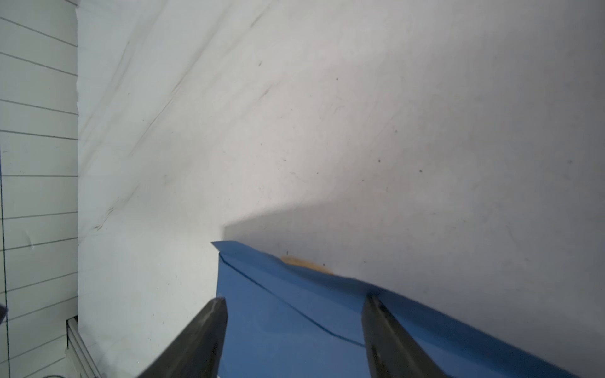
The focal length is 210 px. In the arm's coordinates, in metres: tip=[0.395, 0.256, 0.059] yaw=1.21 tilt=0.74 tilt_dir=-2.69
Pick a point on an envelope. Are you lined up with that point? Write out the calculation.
Envelope: pixel (295, 331)
Spot straight below the gripper: (336, 279)
Error right in the picture ≈ -0.031 m
Error up in the picture ≈ -0.040 m
Picture right, in the arm's axes = (cos(yaw), sin(yaw)) = (cos(1.21), sin(1.21)) = (0.353, 0.936)
Picture up, in the arm's axes = (-sin(yaw), cos(yaw)) = (-0.936, 0.353)
Move = error right × picture right + error up × picture up = -0.031 × (0.353, 0.936) + (-0.040) × (-0.936, 0.353) = (0.026, -0.043) m
Goal = tip + move = (0.395, 0.256) + (0.026, -0.043) = (0.421, 0.213) m
Distance to move = √(0.026² + (-0.043)²) = 0.050 m
Lined up (within 0.02 m)? 0.050 ≥ 0.02, so no
